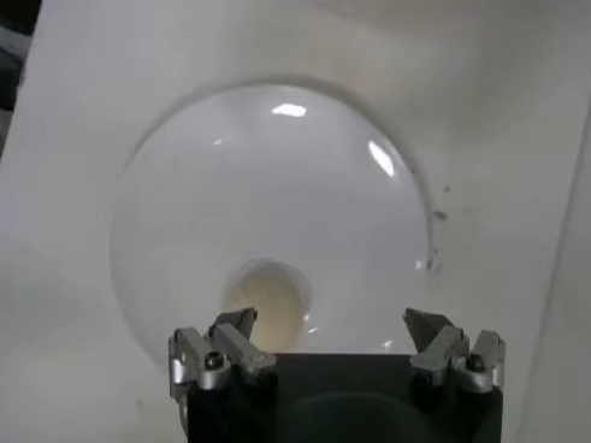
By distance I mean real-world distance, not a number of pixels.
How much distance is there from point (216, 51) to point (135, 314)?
277 millimetres

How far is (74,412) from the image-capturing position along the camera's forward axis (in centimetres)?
39.5

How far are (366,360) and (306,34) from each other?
36.1 cm

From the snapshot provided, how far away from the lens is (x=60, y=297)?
393 mm

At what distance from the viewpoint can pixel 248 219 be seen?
406 mm

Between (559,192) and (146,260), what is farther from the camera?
(559,192)

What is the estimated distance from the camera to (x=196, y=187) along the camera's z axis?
0.398 metres

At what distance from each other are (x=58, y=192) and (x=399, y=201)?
34.1cm

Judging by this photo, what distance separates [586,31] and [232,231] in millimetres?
467

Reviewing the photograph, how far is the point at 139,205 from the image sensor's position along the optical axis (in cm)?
38.8

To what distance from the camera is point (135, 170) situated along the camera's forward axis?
1.254ft

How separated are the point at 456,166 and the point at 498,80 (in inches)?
4.37

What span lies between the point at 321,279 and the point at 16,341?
0.304 metres

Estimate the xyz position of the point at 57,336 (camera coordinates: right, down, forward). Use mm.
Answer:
(-233, 113, 393)

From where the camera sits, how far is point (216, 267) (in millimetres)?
403

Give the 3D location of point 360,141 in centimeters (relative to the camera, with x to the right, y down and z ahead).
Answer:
(6.7, -8.2, 40.3)

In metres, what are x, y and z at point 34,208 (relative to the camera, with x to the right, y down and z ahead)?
(-0.253, -0.012, 0.391)

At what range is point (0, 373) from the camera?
1.274 feet

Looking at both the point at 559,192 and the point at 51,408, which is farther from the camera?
the point at 559,192

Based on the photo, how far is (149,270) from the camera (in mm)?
394

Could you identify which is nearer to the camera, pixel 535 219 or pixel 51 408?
pixel 51 408
